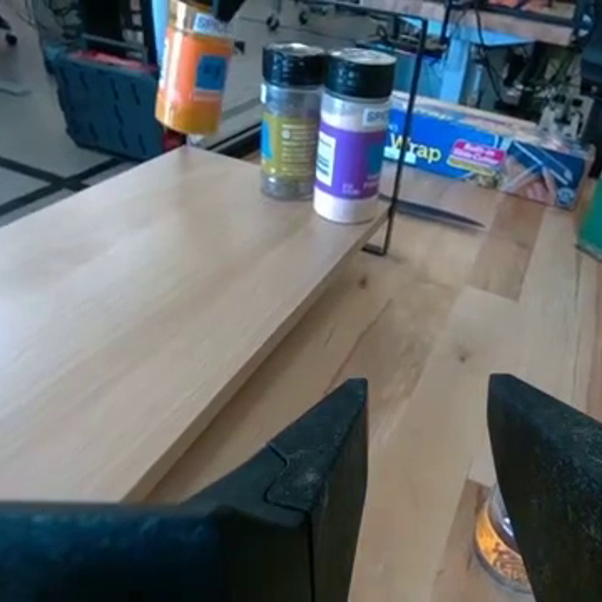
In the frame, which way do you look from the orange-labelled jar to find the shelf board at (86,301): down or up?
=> down
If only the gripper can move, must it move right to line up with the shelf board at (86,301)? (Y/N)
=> N
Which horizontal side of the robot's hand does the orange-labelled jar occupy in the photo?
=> left
